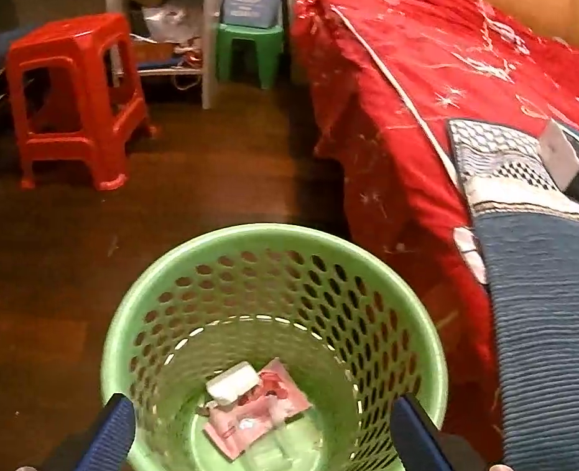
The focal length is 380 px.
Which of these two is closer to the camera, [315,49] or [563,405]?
[563,405]

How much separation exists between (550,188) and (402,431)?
0.36 metres

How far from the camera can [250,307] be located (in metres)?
0.42

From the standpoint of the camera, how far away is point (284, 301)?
0.42 m

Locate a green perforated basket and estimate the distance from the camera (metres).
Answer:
(137, 321), 0.283 metres

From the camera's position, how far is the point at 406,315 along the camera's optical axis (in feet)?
1.06

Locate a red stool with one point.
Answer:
[74,97]

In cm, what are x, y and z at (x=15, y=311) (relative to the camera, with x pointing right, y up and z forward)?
(-61.0, -14.7, 68.5)

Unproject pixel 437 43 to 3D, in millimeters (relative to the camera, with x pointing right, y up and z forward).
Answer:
(327, 434, 728)

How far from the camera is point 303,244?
36.4cm

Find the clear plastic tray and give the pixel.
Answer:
(269, 458)

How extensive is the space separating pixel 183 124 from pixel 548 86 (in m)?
1.16

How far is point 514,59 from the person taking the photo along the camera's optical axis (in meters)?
0.95

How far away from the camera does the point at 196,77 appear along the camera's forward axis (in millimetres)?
1356

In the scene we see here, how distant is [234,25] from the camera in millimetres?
1453

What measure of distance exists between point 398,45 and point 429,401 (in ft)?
2.09

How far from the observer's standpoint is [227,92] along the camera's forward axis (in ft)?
5.00

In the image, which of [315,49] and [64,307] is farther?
[315,49]

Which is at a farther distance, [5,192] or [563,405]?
[5,192]

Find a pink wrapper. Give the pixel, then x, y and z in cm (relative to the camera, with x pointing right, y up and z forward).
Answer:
[261,415], at (-3.3, -22.3, 44.0)

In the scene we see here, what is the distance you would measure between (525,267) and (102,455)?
30.2 cm
